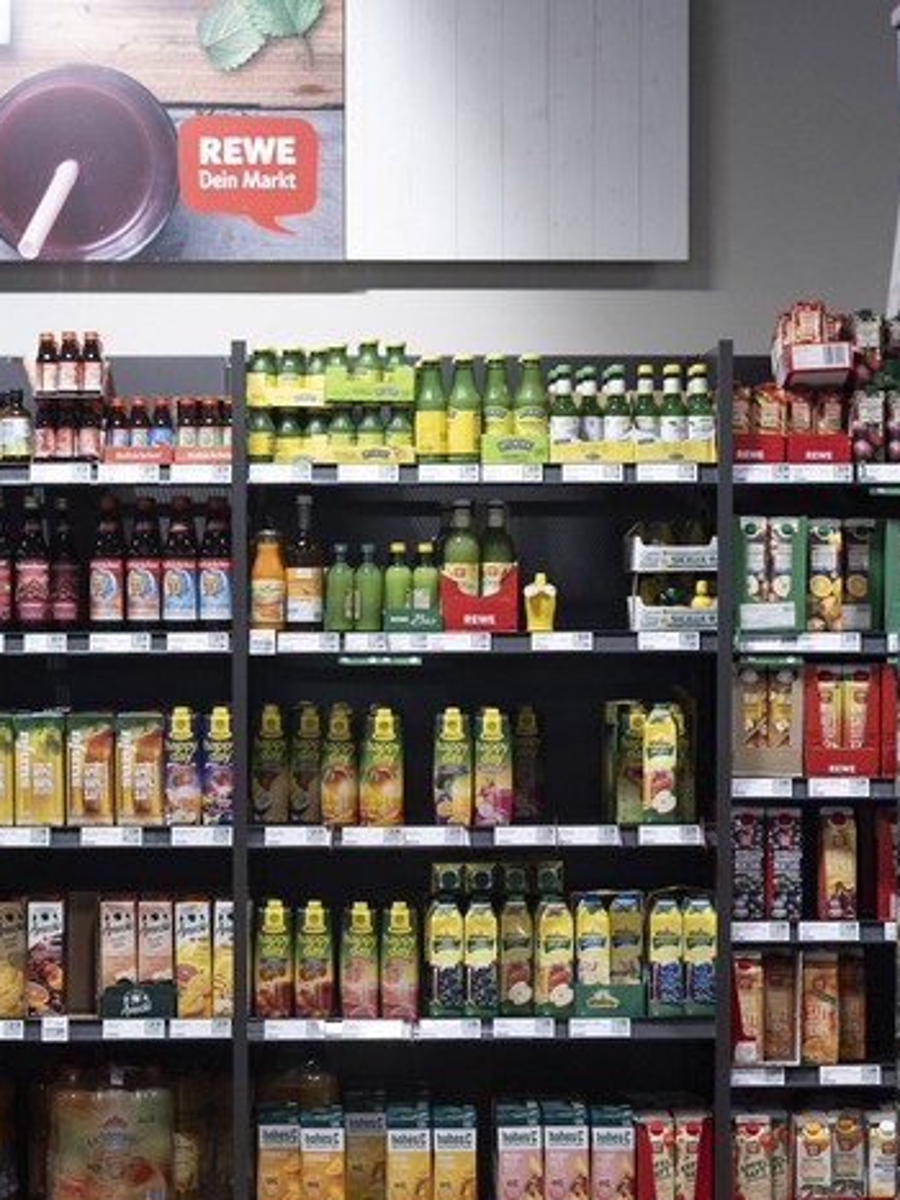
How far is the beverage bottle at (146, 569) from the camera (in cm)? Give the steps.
Opposite edges: (144, 499), (144, 624)
Physical span ≈ 32.8 cm
Span in the image = 624 − 499 = 125 px
Focal length ≈ 2270 px
Distance = focal length × physical span / span in the image = 2270 × 32.8 / 125 = 595.6 cm
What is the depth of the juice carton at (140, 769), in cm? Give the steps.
Opposite edges: (140, 712), (140, 825)
Physical span ≈ 29.5 cm
Span in the image = 825 − 712 = 113 px
Distance = focal length × physical span / span in the image = 2270 × 29.5 / 113 = 592.6 cm
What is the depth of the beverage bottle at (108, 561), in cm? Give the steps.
Opposite edges: (106, 499), (105, 624)
Physical span ≈ 32.7 cm
Span in the image = √((106 − 105)² + (624 − 499)²) = 125 px
Distance = focal length × physical span / span in the image = 2270 × 32.7 / 125 = 593.8 cm
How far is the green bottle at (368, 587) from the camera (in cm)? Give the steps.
Opposite edges: (369, 543), (368, 631)
Physical span ≈ 23.0 cm
Span in the image = √((369 − 368)² + (631 − 543)²) = 88 px
Distance = focal length × physical span / span in the image = 2270 × 23.0 / 88 = 593.3 cm
